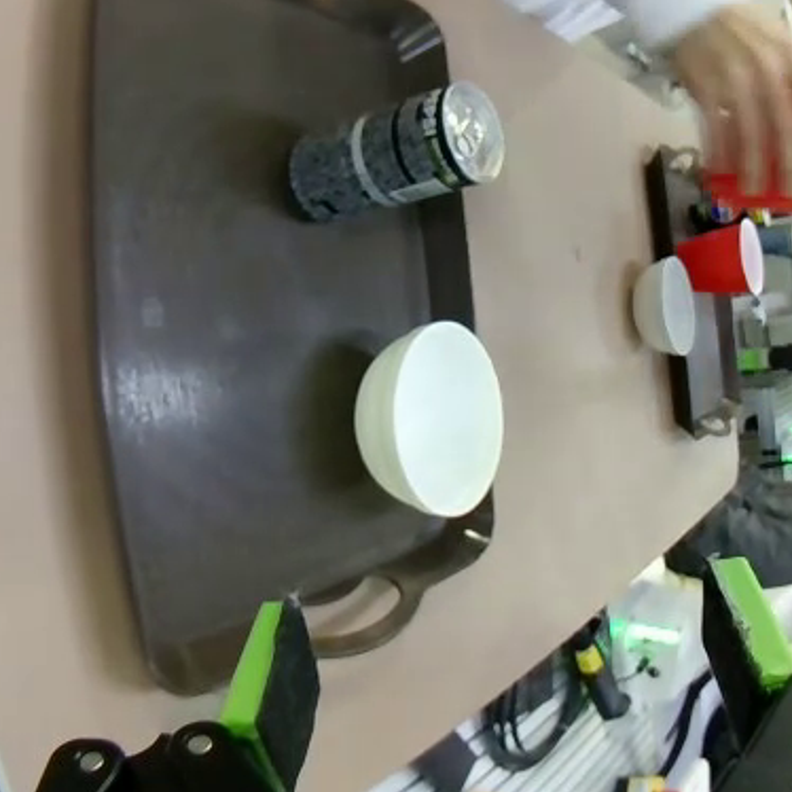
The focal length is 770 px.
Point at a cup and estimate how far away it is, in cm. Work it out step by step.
Pixel: (721, 261)
Endpoints: (713, 232), (736, 296)
Apparent size = sqrt((736 - 713)^2 + (296 - 232)^2) = 68 px
True size ≈ 9.1 cm
Depth = focal length * true size / apparent size = 770 * 9.1 / 68 = 103.0 cm
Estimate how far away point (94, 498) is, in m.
0.296
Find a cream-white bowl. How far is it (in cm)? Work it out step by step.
Pixel: (428, 399)
Endpoints: (428, 325), (428, 511)
Apparent size = 511 - 325 = 186 px
True size ≈ 10.3 cm
Depth = focal length * true size / apparent size = 770 * 10.3 / 186 = 42.6 cm
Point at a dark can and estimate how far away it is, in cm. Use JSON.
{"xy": [428, 145], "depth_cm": 35.5}
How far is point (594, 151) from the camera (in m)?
0.832
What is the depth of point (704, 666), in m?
1.059
